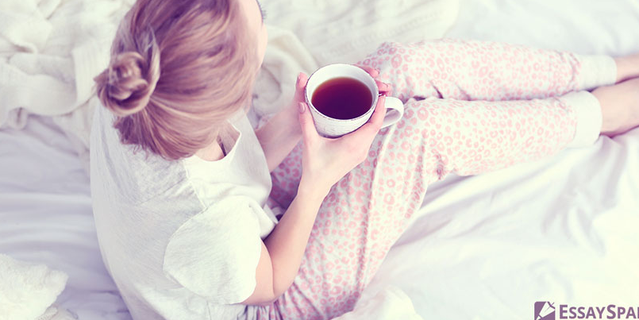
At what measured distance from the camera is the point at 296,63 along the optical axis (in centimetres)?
111

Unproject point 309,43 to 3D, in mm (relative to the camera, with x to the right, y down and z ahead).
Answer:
(-24, -270, 1141)

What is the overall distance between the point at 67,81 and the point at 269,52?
42 centimetres

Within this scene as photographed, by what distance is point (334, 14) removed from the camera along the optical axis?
117 centimetres

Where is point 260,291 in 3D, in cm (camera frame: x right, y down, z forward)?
(-9, 19, 72)

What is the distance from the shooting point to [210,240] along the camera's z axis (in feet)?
1.98

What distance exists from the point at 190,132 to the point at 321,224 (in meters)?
0.34

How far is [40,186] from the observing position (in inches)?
39.4

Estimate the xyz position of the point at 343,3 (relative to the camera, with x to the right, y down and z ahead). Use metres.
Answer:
(0.06, -0.37, 1.18)

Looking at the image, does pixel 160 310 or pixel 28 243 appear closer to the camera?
pixel 160 310

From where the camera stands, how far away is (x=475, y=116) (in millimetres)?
847

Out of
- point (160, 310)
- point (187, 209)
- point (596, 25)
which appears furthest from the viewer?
point (596, 25)

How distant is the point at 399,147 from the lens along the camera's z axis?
0.80 m

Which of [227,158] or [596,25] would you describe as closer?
[227,158]

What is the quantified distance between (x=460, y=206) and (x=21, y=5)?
1011 mm

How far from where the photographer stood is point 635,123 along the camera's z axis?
3.33ft

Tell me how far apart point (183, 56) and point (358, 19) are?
0.71 m

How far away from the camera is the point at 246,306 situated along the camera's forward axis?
83 centimetres

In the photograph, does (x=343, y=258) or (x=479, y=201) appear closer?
(x=343, y=258)

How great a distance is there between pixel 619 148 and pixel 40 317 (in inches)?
42.6

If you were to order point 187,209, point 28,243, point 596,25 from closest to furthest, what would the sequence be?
point 187,209, point 28,243, point 596,25

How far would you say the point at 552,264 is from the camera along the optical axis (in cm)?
87

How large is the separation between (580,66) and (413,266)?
1.77ft
